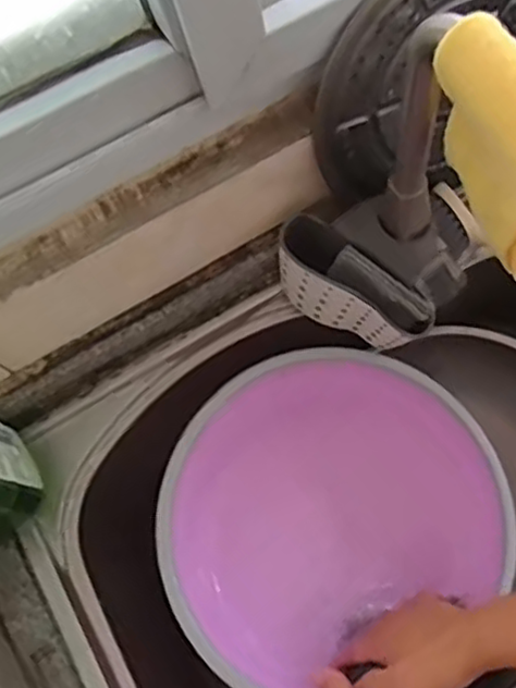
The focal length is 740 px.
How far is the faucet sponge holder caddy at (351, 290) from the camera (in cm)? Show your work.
Opposite edges: (283, 227), (419, 335)
Real size ≈ 15.3 cm
Size in the image = √((419 − 283)² + (335 − 227)²) = 174 px
Distance from the camera = focal length × real size / size in the image = 740 × 15.3 / 174 = 65.1 cm
